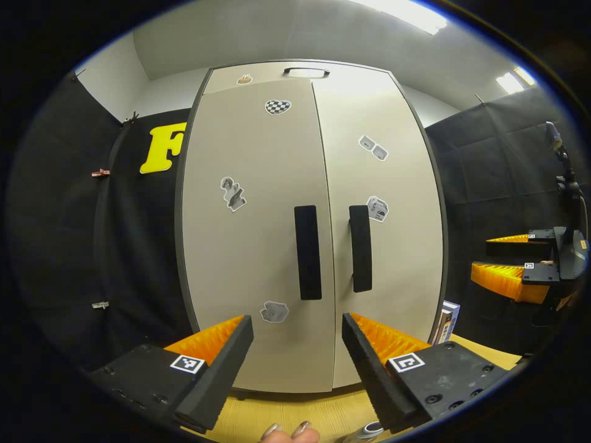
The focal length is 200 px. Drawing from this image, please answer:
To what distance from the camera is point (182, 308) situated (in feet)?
2.310

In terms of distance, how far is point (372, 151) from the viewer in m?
0.296

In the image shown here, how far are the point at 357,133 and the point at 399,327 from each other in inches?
15.69

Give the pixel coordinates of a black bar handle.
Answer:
(308, 252)

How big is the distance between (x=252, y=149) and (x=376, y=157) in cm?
20.5

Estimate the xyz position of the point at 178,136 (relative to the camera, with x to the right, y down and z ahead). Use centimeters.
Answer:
(-57.0, -47.2, 75.7)

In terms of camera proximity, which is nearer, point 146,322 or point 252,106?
point 252,106

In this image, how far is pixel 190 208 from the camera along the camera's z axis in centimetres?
28.4

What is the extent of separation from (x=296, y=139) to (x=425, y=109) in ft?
4.779

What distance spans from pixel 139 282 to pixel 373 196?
0.985 m

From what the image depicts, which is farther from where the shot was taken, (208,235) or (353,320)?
(208,235)

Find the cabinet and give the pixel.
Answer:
(313, 227)

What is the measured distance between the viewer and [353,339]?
108mm

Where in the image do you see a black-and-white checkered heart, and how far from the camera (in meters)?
[277,106], 0.302 meters

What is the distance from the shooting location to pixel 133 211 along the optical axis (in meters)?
0.675

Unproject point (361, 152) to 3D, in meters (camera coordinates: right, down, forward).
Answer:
(0.109, -0.129, 0.294)

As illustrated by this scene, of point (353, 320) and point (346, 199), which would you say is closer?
point (353, 320)

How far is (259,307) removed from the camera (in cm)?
27.2

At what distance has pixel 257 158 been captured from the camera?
11.44 inches

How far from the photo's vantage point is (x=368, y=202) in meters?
0.286
